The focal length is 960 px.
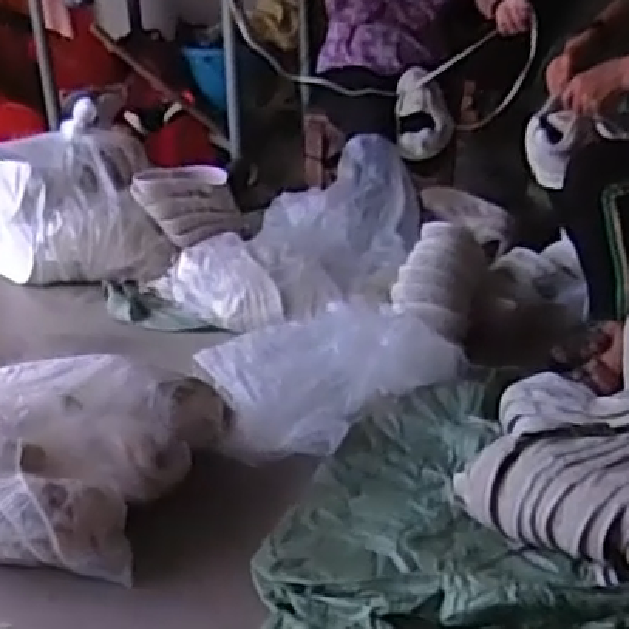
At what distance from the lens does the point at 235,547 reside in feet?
4.953

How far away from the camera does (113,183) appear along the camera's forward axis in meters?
2.609

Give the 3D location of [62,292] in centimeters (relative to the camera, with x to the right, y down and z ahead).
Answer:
(-67.9, -5.7, 257.9)

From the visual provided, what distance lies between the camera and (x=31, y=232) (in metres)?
2.479

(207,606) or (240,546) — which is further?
(240,546)

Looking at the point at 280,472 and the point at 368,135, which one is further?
the point at 368,135

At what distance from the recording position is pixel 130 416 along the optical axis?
1.497 m

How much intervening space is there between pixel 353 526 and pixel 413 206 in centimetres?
116.9

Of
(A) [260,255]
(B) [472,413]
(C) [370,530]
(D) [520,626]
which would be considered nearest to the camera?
(D) [520,626]

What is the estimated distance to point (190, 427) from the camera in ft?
5.493

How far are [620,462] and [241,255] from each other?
1.099 m

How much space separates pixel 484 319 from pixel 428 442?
0.688 metres

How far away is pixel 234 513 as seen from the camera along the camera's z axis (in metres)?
1.644

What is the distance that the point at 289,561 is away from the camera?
1.372 meters

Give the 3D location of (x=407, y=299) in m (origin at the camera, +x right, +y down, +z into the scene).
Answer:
(0.188, -0.029, 1.981)

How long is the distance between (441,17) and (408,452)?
1383 mm

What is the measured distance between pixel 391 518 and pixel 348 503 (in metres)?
0.083

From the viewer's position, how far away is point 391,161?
8.038 ft

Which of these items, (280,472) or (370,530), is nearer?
(370,530)

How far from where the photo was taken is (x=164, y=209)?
2.485 m

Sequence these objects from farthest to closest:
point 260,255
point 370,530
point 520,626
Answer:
point 260,255, point 370,530, point 520,626

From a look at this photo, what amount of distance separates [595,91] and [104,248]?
1.246m

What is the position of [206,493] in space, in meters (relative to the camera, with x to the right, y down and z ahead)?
(-0.196, 0.323, 1.699)
